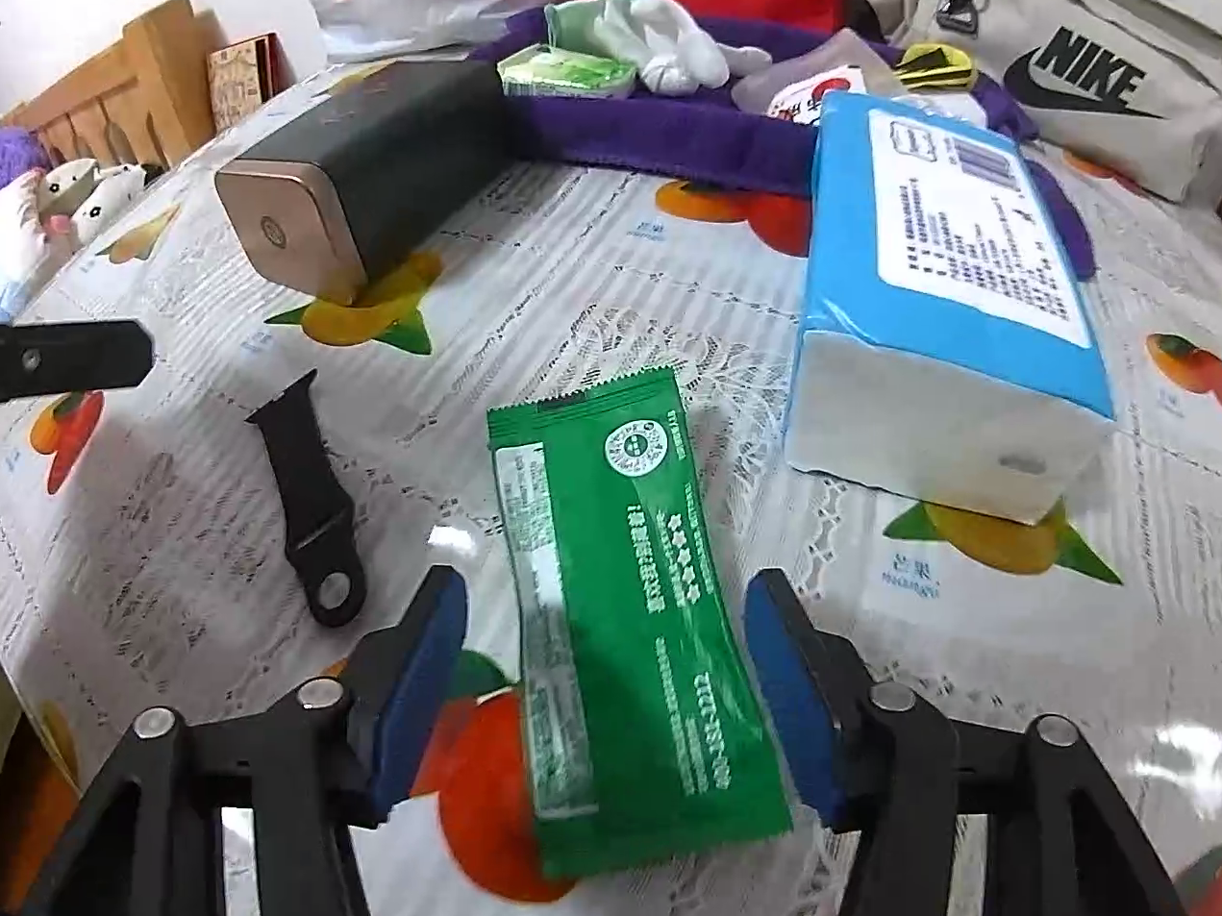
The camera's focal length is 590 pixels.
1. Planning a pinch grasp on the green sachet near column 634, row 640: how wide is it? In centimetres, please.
approx. 5.0 cm
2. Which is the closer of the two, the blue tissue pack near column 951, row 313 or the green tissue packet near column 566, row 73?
the blue tissue pack
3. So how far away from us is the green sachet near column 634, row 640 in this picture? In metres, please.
approx. 0.132 m
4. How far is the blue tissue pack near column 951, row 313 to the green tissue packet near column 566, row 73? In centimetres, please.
approx. 27.6 cm
